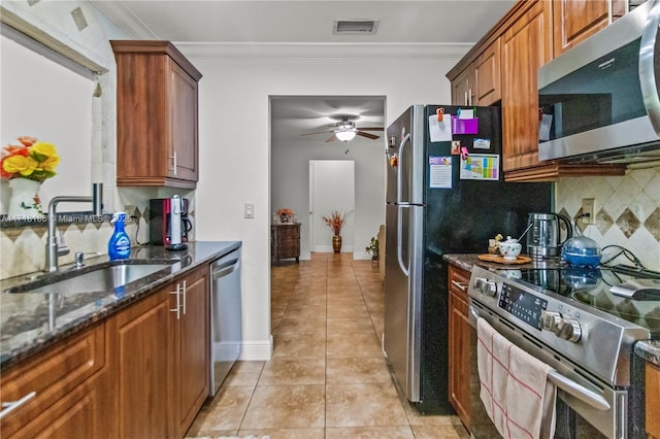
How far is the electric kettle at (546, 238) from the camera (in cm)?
197.4
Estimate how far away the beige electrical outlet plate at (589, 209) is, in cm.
189.3
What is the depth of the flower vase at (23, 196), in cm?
155.0
